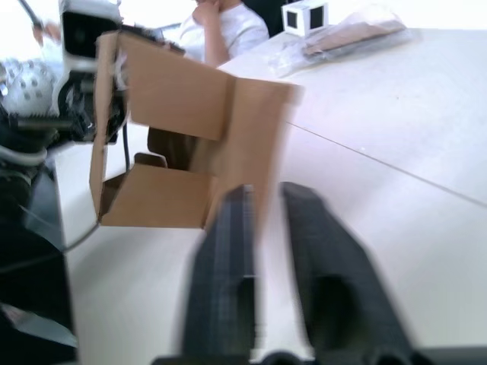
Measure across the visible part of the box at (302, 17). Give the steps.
Real size ~ 12.0 cm
Endpoints: (283, 19), (328, 16)
Size in the image = sqrt((328 - 283)**2 + (19 - 16)**2) = 45 px
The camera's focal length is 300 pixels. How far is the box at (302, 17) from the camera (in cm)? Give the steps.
Depth = focal length * real size / size in the image = 300 * 12.0 / 45 = 80.0 cm
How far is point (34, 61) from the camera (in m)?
0.287
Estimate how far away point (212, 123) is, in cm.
17.4
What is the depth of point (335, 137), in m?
0.423
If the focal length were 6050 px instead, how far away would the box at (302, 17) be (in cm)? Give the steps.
Depth = focal length * real size / size in the image = 6050 * 12.0 / 45 = 1613.3 cm
